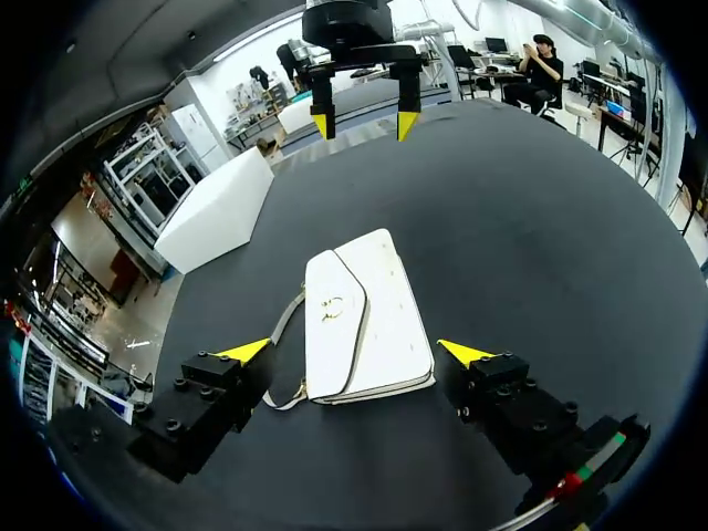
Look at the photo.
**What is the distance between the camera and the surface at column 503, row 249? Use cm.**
29.4

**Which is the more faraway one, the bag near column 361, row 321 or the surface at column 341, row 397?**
bag near column 361, row 321

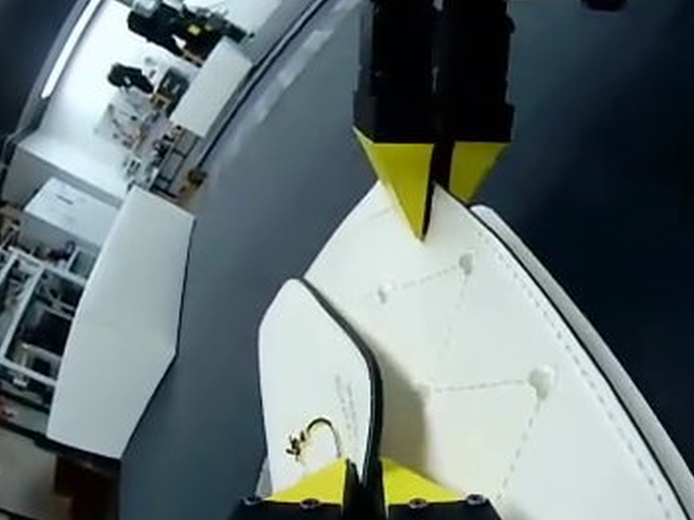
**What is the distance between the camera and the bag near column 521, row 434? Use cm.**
9.3

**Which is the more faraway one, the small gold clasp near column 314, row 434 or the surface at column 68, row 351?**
surface at column 68, row 351

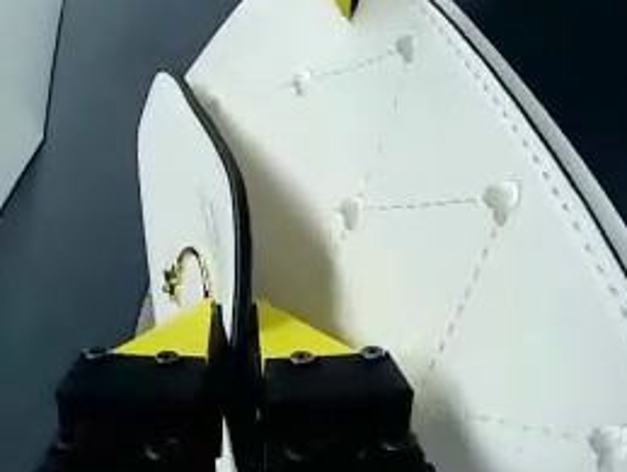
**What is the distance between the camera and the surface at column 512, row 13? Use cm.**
15.7

